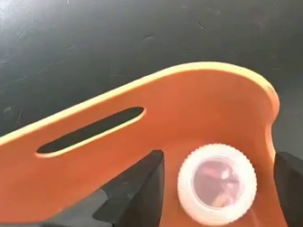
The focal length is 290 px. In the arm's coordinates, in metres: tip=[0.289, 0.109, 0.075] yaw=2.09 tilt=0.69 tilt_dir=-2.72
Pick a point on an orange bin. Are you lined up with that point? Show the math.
Orange bin: at (83, 159)
Going straight down, the gripper lands at: (200, 184)
Offset right in the image ≈ -0.066 m
Offset up in the image ≈ 0.010 m
Image right, in the arm's axes = (cos(yaw), sin(yaw)) = (cos(2.09), sin(2.09)) = (-0.496, 0.868)
Image up, in the arm's axes = (-sin(yaw), cos(yaw)) = (-0.868, -0.496)
Move = offset right × image right + offset up × image up = -0.066 × (-0.496, 0.868) + 0.010 × (-0.868, -0.496) = (0.024, -0.062) m
Goal = tip + move = (0.289, 0.109) + (0.024, -0.062) = (0.313, 0.047) m
Length of the move = √(0.024² + (-0.062)²) = 0.066 m
Lined up (within 0.02 m)? 0.066 ≥ 0.02, so no
